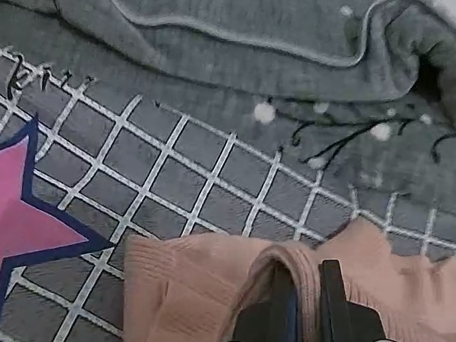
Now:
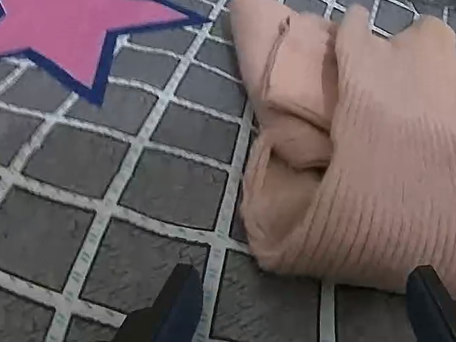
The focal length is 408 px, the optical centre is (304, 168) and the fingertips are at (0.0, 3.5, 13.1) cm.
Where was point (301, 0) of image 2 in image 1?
[222, 204]
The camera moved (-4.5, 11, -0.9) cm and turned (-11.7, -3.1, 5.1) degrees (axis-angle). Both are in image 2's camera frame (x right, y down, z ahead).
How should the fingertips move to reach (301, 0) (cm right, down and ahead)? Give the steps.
Same point in image 1: (222, 204)
Lens distortion: too large to triangulate
Depth by eye ≈ 32.8 cm
Right of the camera ≈ -0.3 cm
Down from the camera ≈ -14.4 cm
Offset = (right, down, depth) − fingertips = (-0.3, -14.4, 32.8) − (0.0, 3.5, 13.1) = (-0.3, -17.9, 19.7) cm
Between the fingers? no
